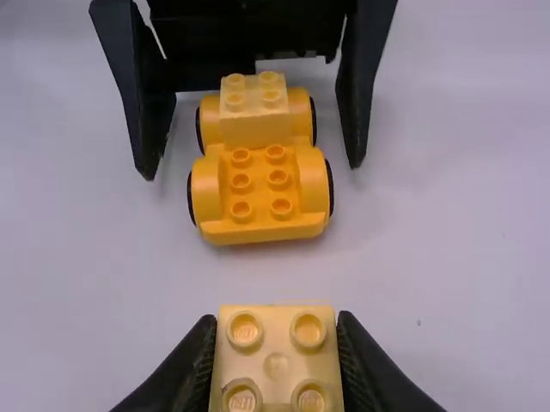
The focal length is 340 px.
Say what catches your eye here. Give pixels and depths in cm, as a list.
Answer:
- pale yellow block (255, 116): 14.8 cm

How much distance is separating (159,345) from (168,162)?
102 millimetres

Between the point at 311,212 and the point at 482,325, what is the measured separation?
0.254ft

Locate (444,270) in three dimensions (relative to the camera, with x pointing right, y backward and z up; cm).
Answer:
(7.1, -14.1, -2.6)

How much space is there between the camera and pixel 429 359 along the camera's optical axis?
0.120 m

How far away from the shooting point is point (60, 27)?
1.035ft

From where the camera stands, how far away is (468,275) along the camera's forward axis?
5.47 inches

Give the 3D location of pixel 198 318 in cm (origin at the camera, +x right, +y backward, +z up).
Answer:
(-3.1, -13.4, -4.3)

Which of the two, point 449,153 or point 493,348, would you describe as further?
point 449,153

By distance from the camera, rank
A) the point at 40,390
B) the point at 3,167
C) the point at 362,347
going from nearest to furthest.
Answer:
the point at 362,347, the point at 40,390, the point at 3,167

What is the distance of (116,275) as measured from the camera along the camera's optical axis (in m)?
0.147

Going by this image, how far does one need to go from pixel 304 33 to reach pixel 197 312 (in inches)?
6.06

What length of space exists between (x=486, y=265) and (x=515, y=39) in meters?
0.217

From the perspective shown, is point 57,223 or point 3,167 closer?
point 57,223

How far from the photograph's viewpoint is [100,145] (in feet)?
0.666

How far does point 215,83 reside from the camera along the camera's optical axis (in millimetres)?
204

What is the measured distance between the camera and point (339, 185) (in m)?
0.173

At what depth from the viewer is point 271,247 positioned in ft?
0.499
